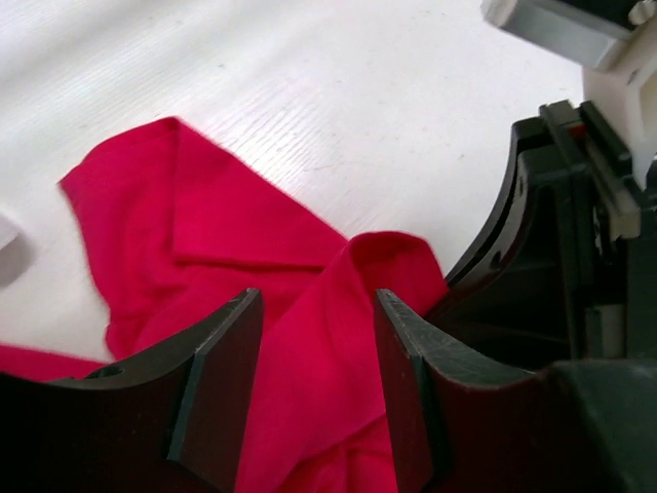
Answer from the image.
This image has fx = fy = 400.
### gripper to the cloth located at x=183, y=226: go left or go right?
Left

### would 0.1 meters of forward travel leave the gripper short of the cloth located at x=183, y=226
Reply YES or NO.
NO

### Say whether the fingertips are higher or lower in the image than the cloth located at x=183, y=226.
Lower

